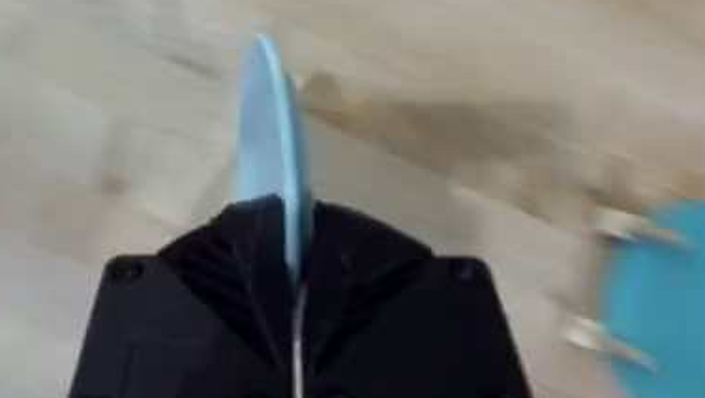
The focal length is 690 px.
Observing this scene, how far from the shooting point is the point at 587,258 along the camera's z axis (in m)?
0.44

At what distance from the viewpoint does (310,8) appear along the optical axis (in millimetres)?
406

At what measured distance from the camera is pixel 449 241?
42.7 cm

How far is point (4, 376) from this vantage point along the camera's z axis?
40.4cm

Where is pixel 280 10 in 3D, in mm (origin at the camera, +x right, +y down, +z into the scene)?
(-43, -113, 404)

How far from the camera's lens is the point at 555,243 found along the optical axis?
1.423 feet

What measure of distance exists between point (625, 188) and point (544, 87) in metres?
0.08

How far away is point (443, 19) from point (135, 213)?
0.22 m

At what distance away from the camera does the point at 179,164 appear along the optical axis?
1.331 feet

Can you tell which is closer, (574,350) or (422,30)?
(422,30)

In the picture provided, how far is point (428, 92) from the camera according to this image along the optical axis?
41.7 cm

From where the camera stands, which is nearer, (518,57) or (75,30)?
(75,30)

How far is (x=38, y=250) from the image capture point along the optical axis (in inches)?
15.77

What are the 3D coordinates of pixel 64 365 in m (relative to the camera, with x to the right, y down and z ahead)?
(-0.175, 0.101, 0.407)

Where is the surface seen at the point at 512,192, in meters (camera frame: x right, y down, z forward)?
(0.096, -0.004, 0.428)

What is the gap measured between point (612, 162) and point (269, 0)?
23.0 cm

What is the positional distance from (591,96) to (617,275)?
0.11m

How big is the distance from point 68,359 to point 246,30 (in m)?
0.23

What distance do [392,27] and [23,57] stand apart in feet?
0.73

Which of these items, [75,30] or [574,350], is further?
[574,350]

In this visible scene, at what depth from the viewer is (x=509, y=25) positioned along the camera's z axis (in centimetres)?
41.9
